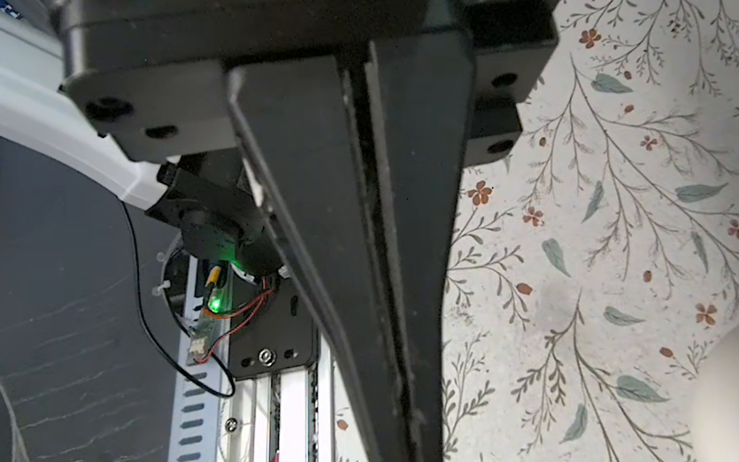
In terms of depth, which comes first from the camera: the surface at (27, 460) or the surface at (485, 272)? The surface at (485, 272).
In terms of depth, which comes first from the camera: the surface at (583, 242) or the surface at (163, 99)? The surface at (163, 99).
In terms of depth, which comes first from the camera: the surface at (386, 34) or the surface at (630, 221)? The surface at (386, 34).
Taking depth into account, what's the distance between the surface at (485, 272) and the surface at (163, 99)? About 35.3 cm.
